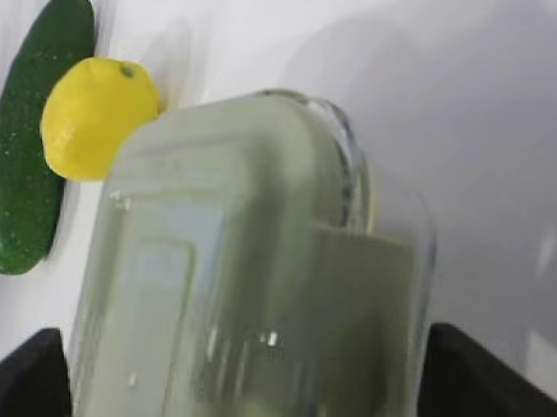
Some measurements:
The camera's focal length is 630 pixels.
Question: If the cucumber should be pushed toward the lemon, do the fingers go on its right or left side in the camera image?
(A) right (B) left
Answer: B

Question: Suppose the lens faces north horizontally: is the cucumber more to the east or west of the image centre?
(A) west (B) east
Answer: A

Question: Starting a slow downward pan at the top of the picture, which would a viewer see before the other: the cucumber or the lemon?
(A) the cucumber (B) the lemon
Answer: B

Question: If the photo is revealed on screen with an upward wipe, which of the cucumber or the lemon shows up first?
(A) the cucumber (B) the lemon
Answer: A

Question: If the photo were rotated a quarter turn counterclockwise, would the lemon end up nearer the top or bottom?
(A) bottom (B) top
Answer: A

